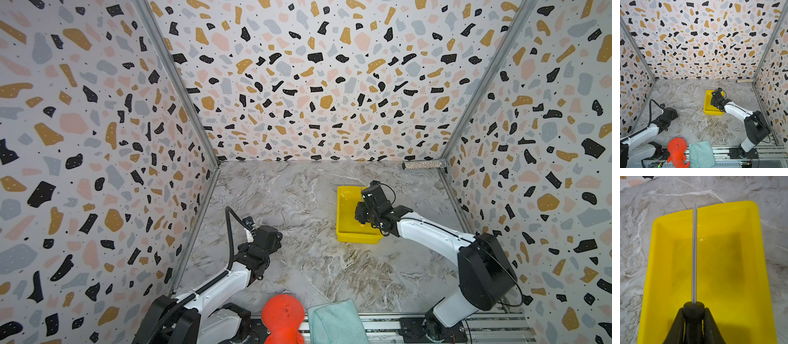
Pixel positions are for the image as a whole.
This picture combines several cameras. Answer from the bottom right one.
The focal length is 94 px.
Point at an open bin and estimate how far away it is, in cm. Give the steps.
Pixel: (756, 219)
Endpoints: (646, 272), (766, 272)
Size in pixels = 766 − 646 = 120 px
Physical size ≈ 17.5 cm
Depth = focal length × physical size / size in pixels = 94 × 17.5 / 120 = 13.7 cm
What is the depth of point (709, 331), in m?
0.065
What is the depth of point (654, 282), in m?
0.164
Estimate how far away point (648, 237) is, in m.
0.274
